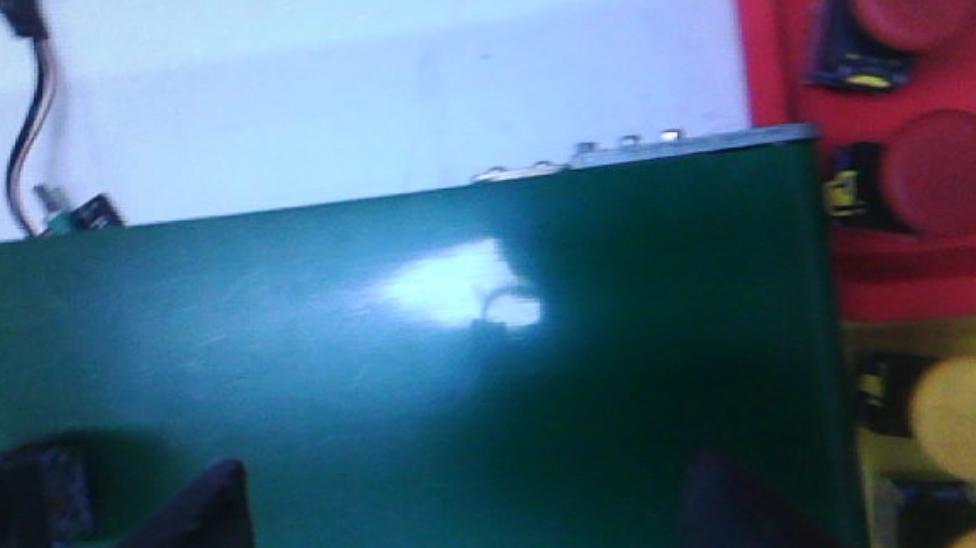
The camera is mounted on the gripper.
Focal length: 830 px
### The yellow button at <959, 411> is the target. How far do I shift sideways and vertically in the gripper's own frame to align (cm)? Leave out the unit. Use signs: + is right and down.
(14.6, 5.2)

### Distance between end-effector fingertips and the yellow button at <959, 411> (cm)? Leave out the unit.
20.0

